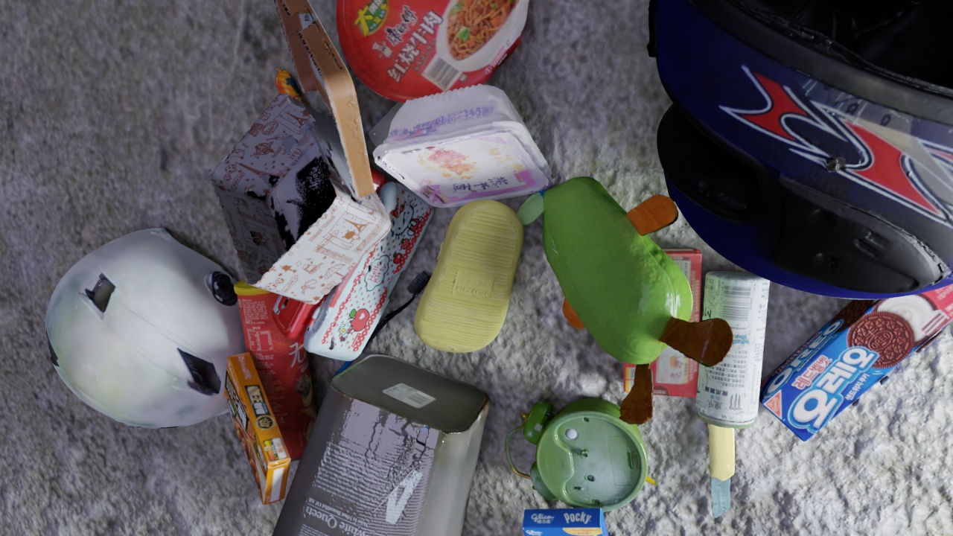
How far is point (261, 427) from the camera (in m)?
0.73
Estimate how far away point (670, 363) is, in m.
0.69
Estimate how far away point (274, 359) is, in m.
0.77
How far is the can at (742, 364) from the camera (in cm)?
66.5
